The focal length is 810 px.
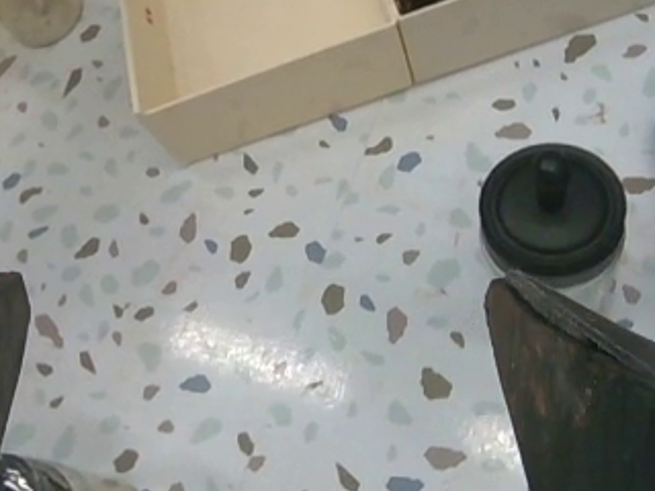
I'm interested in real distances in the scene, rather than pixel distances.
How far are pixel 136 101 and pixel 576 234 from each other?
271 millimetres

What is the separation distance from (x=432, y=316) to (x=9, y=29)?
0.402 m

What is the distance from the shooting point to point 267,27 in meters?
0.574

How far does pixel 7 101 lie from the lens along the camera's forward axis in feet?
2.016

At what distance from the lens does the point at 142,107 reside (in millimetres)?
488

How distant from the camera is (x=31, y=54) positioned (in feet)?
2.062

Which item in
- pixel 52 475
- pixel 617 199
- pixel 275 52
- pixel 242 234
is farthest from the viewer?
pixel 275 52

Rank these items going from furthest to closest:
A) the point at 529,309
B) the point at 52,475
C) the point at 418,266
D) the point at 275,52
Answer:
1. the point at 275,52
2. the point at 418,266
3. the point at 52,475
4. the point at 529,309

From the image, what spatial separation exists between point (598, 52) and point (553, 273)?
0.211m

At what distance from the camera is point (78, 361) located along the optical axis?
0.512 m

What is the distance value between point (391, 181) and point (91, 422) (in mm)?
239

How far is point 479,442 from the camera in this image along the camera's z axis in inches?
17.22

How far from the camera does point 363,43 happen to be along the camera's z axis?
0.473 meters

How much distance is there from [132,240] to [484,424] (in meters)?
0.254

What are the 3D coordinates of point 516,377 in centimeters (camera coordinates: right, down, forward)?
(3.1, 2.2, 13.7)

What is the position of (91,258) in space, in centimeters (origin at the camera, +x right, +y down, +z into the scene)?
(-16.1, 0.9, 53.9)

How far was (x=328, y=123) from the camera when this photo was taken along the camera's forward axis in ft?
1.752

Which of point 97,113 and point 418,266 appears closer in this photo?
point 418,266

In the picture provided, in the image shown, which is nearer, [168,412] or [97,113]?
[168,412]

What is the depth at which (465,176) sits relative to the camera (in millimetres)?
496

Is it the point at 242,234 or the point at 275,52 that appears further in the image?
the point at 275,52

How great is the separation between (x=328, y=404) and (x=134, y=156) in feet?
0.747

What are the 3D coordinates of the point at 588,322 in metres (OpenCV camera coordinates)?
(0.036, 0.011, 0.117)
